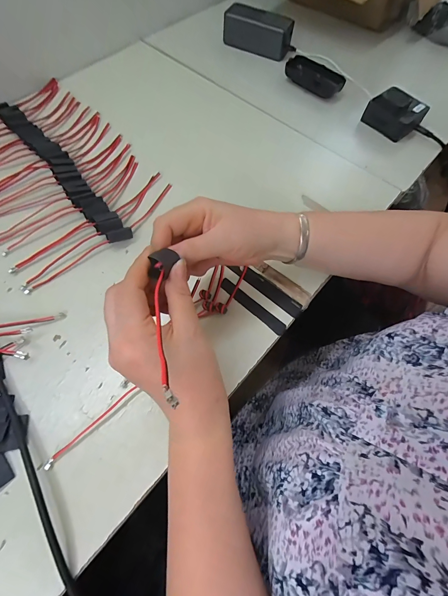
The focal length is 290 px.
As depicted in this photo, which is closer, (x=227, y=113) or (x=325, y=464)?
(x=325, y=464)

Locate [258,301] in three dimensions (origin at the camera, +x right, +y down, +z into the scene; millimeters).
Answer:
(43, 5, 354)

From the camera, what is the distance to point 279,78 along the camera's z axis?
549 mm

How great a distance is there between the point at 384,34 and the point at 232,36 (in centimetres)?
33.9

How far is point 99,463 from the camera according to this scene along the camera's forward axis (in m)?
0.275

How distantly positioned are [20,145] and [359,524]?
605 mm

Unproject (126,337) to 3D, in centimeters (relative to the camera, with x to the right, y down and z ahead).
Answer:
(-6.5, 2.6, 19.0)

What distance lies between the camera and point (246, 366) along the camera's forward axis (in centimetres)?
32.2

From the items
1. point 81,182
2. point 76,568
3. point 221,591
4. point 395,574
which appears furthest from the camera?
point 81,182

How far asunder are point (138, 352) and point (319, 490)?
0.526 feet

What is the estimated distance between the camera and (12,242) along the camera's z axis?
0.376 metres

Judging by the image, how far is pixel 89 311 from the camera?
342mm

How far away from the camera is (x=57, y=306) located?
1.121ft

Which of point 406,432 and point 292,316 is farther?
point 292,316

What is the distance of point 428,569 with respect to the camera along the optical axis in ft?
0.457

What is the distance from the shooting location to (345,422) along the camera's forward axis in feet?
0.764

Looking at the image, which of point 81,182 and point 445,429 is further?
point 81,182

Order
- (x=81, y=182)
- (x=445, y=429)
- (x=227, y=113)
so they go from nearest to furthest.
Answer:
(x=445, y=429)
(x=81, y=182)
(x=227, y=113)

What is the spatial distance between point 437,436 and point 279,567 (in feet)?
0.467

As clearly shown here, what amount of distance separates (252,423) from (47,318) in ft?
1.101

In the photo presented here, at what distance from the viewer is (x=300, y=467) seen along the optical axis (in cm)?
22.3

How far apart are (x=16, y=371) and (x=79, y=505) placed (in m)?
0.153

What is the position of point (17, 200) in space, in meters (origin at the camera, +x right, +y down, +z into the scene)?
(-0.290, -0.137, 0.403)
